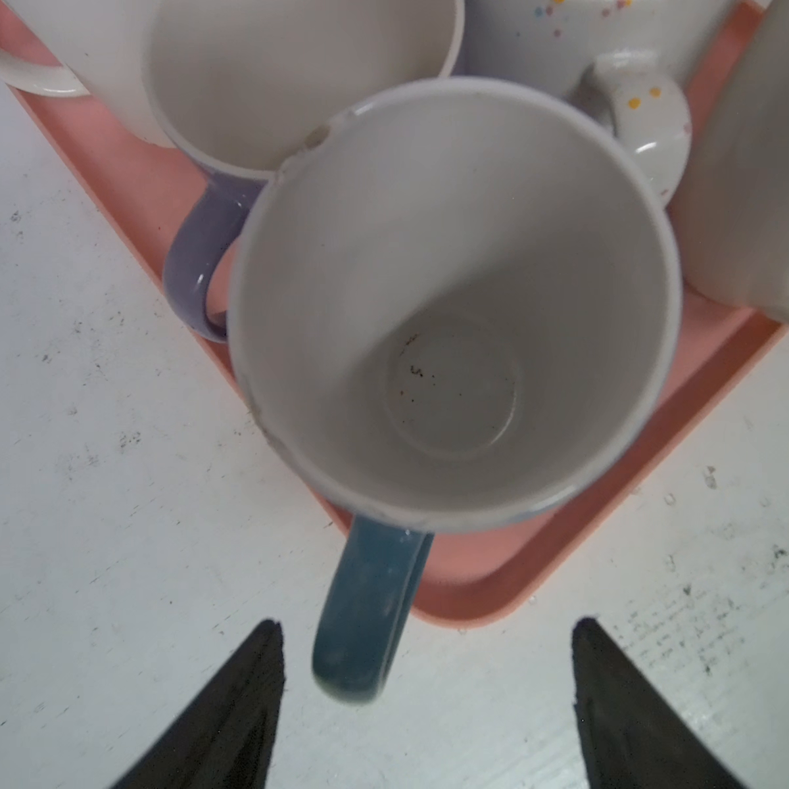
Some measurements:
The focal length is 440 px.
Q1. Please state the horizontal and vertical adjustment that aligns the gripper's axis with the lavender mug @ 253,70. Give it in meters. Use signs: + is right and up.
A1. (-0.055, 0.109)

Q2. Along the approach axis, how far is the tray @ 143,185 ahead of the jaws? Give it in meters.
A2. 0.167

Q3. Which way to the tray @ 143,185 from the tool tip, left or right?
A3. left

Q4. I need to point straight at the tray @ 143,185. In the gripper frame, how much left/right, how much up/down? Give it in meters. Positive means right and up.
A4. (-0.132, 0.074)

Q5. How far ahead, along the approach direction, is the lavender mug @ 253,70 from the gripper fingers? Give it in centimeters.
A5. 11.1

